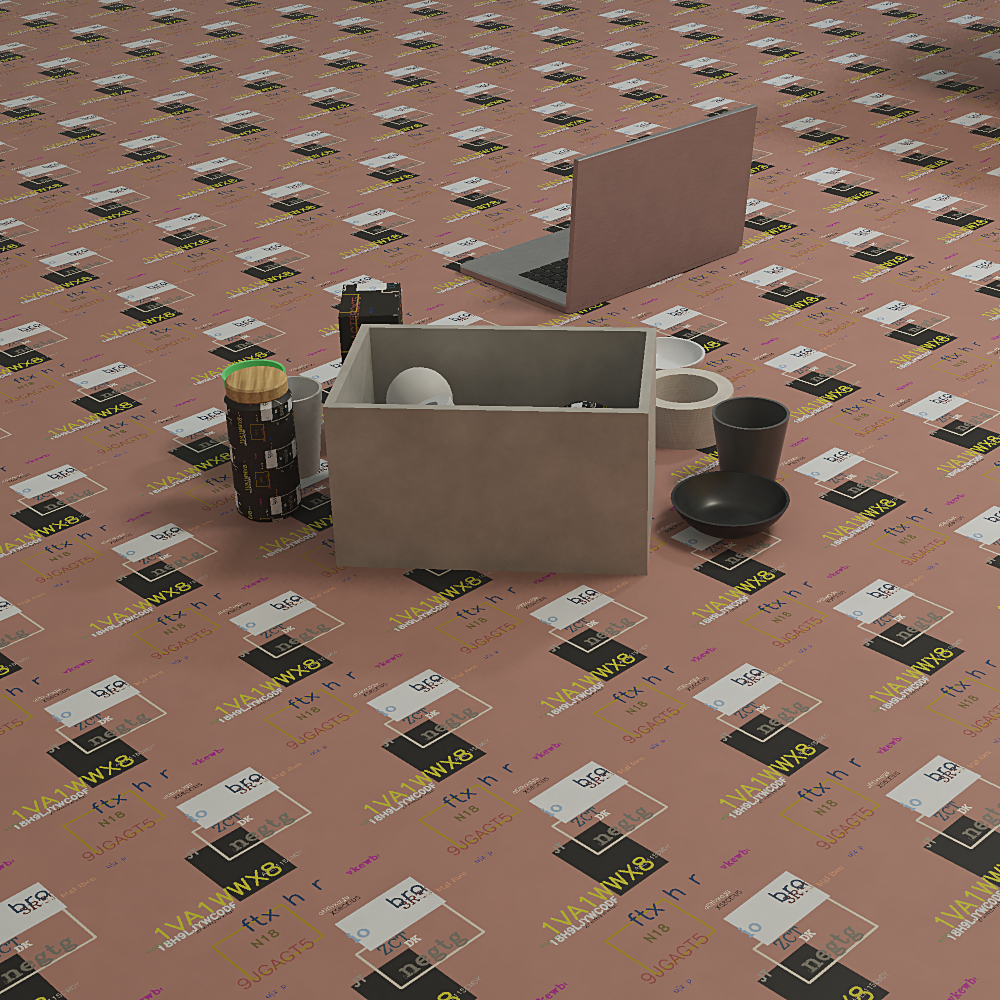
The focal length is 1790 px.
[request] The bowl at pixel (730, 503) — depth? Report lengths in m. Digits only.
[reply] 1.80
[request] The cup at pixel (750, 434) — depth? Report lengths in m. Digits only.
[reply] 1.79
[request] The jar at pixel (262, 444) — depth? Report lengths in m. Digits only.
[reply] 1.77
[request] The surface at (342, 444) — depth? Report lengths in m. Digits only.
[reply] 1.67
